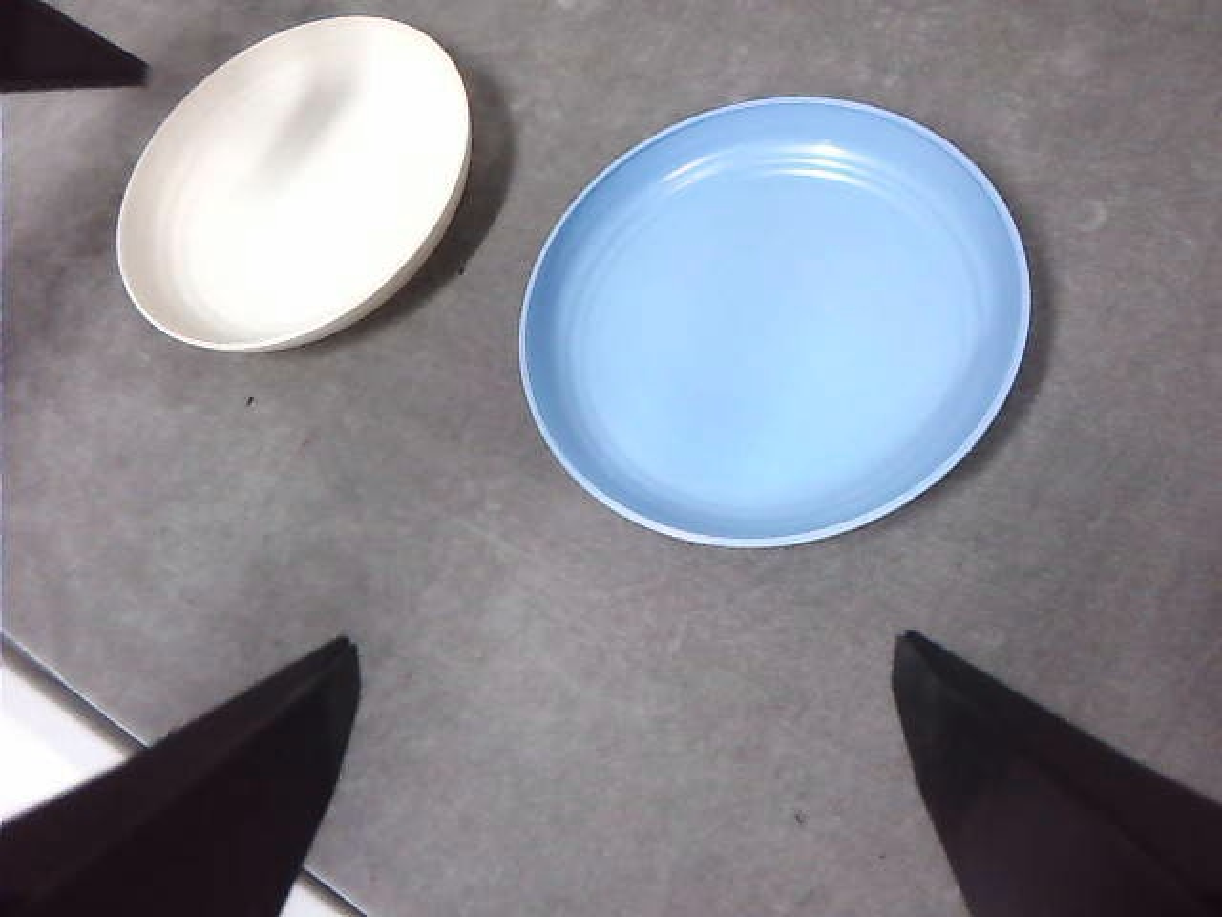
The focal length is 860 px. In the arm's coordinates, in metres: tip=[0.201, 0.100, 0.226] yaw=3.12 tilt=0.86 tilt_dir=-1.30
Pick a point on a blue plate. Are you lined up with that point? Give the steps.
Blue plate: pixel (778, 310)
Where the gripper would land if lowered vertically: (803, 784)
Gap right in the image: about 0.006 m (as if seen from straight overhead; perspective puts the point's pixel left of the landing spot)
Gap up in the image: about 0.185 m
Image right, in the arm's axes = (cos(yaw), sin(yaw)) = (cos(3.12), sin(3.12)) = (-1.000, 0.022)
Image up, in the arm's axes = (-sin(yaw), cos(yaw)) = (-0.022, -1.000)
Move = gap right * image right + gap up * image up = 0.006 * (-1.000, 0.022) + 0.185 * (-0.022, -1.000) = (-0.010, -0.185) m
Goal = tip + move = (0.201, 0.100) + (-0.010, -0.185) = (0.191, -0.085) m
Length of the move = sqrt((-0.010)^2 + (-0.185)^2) = 0.185 m
Lined up (within 0.02 m)? 0.185 >= 0.02, so no
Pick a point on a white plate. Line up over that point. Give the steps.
White plate: pixel (294, 190)
Where the gripper would land if lowered vertically: (803, 784)
Gap right in the image: about -0.242 m
Gap up in the image: about 0.297 m
Image right, in the arm's axes = (cos(yaw), sin(yaw)) = (cos(3.12), sin(3.12)) = (-1.000, 0.022)
Image up, in the arm's axes = (-sin(yaw), cos(yaw)) = (-0.022, -1.000)
Move = gap right * image right + gap up * image up = -0.242 * (-1.000, 0.022) + 0.297 * (-0.022, -1.000) = (0.235, -0.302) m
Goal = tip + move = (0.201, 0.100) + (0.235, -0.302) = (0.436, -0.202) m
Length of the move = sqrt(0.235^2 + (-0.302)^2) = 0.383 m
Lined up already (within 0.02 m)? 0.383 >= 0.02, so no
